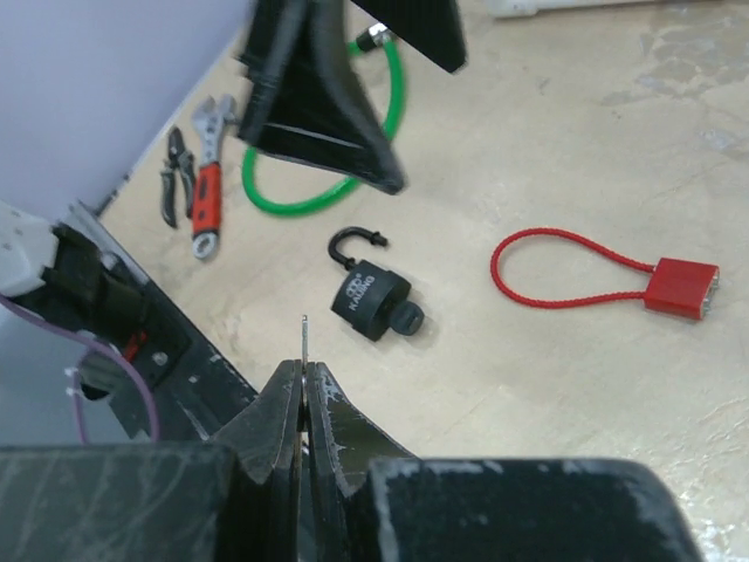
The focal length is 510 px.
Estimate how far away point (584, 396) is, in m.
0.329
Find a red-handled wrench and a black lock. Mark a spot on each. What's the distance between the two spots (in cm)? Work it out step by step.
Red-handled wrench: at (214, 114), depth ≈ 66.6 cm
Black lock: at (373, 307), depth ≈ 40.4 cm
Offset in the image plane ≈ 30.1 cm
Depth offset = 66.6 - 40.4 = 26.2 cm
Distance = sqrt(offset in the image plane^2 + depth offset^2) = sqrt(30.1^2 + 26.2^2) = 39.9 cm
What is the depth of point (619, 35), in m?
0.418
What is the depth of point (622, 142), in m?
0.382
